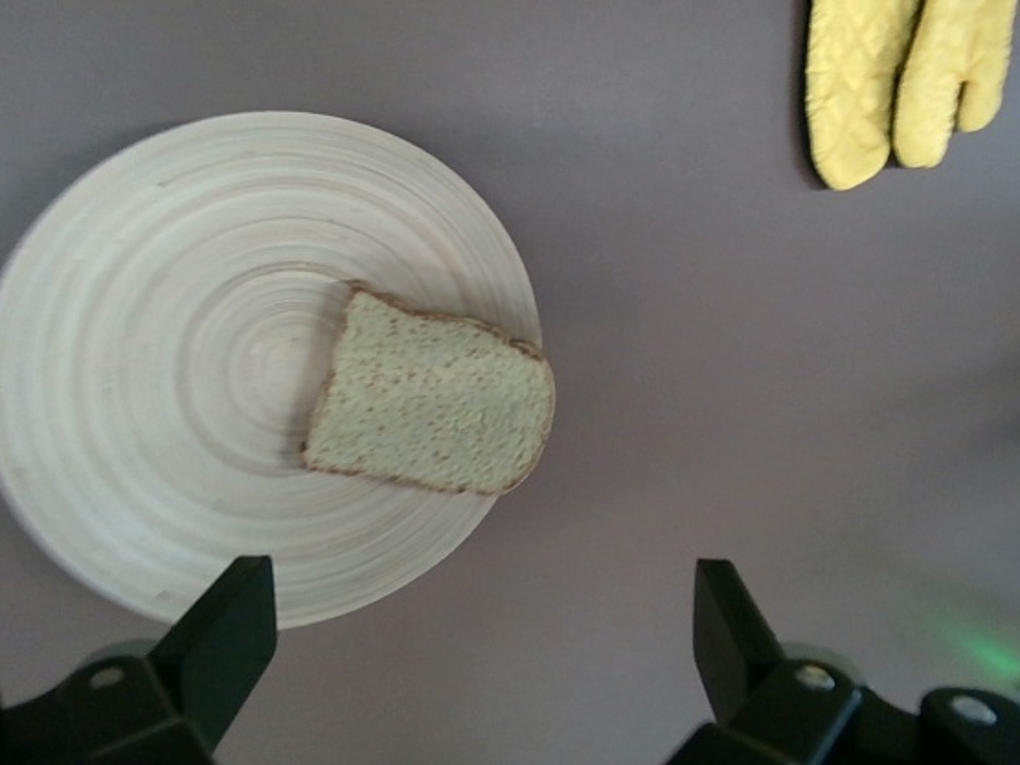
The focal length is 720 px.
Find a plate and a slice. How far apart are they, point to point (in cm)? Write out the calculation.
Plate: at (153, 350), depth ≈ 40.6 cm
Slice: at (436, 401), depth ≈ 44.8 cm
Gap across the image ≈ 16.1 cm
Depth gap = 44.8 − 40.6 = 4.2 cm
Straight-line distance = √(gap across the image² + depth gap²) = √(16.1² + 4.2²) = 16.6 cm
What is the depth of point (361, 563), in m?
0.495
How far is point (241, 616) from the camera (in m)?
0.134
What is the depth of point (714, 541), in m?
0.640
